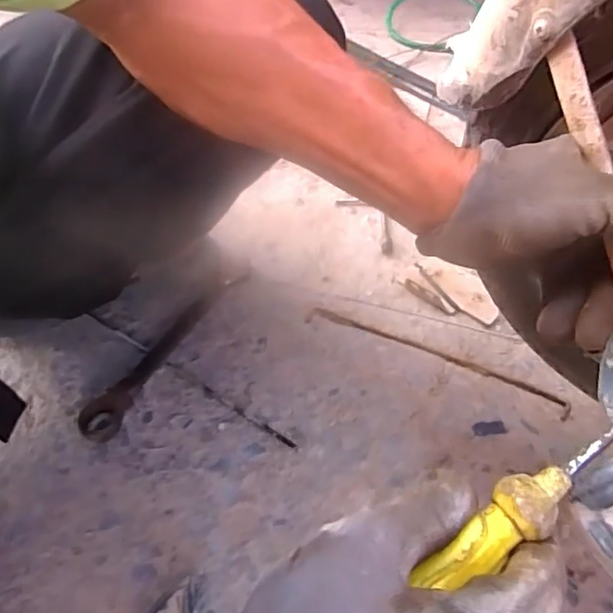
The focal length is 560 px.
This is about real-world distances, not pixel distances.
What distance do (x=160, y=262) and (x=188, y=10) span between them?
1.425 feet

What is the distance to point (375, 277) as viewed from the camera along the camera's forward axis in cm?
71.4

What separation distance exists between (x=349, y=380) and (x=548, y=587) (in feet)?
1.36

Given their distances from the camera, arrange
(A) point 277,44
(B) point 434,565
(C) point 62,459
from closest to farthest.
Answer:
(B) point 434,565, (A) point 277,44, (C) point 62,459

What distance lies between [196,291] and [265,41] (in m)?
0.42

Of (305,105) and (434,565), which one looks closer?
(434,565)

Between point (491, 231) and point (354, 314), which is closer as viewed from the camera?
point (491, 231)

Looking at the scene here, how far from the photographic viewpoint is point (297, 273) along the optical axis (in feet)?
2.36

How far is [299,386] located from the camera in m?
0.61

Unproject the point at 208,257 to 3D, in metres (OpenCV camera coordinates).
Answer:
(-0.124, -0.062, 0.712)

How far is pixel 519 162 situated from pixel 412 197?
0.185 ft

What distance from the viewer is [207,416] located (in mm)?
594

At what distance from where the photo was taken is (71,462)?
1.855ft

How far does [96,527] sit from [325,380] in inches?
10.52

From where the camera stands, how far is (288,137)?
0.33 metres

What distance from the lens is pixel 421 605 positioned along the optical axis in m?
0.19

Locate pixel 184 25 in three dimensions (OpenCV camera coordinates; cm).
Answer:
(-6.7, -15.3, 30.6)

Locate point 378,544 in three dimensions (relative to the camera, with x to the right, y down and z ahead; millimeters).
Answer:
(26, 87, 204)

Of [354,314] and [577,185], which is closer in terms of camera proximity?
[577,185]

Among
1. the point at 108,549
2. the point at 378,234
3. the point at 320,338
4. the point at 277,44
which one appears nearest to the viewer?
the point at 277,44

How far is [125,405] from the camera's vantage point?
1.955 ft

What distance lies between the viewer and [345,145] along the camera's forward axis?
31.1cm

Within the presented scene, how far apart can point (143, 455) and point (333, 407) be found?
0.20m
